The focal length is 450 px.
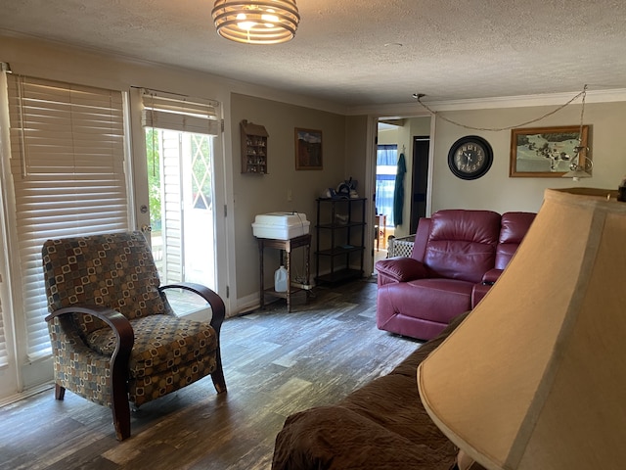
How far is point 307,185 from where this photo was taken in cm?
532

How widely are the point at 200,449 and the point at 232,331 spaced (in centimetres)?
169

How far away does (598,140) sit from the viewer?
4.58m

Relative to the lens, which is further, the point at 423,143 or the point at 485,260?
the point at 423,143

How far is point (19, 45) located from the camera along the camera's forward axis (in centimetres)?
266

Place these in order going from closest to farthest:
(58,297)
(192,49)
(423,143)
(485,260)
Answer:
(58,297), (192,49), (485,260), (423,143)

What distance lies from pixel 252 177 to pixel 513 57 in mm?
2487

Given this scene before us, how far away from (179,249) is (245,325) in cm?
97

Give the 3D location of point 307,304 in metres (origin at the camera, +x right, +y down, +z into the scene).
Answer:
(-0.06, 0.73, 4.75)

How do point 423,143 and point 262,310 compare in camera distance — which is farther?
point 423,143

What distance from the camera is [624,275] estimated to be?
46cm

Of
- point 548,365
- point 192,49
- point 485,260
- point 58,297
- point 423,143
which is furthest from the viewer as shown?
point 423,143

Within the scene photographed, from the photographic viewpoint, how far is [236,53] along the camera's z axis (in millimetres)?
3133

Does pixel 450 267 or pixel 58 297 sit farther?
pixel 450 267

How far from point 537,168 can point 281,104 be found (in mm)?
2844

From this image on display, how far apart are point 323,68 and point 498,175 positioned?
8.62ft

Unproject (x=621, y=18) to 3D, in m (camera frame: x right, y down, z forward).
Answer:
(1.58, -1.11, 2.32)

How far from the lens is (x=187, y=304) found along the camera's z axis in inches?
164

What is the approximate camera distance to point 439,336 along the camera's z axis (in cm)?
210

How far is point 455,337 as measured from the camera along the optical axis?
0.63 m

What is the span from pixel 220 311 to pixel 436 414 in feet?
7.87

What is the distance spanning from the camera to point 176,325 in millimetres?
2689

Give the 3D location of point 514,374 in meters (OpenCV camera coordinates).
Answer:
(0.22, 0.16, 0.50)
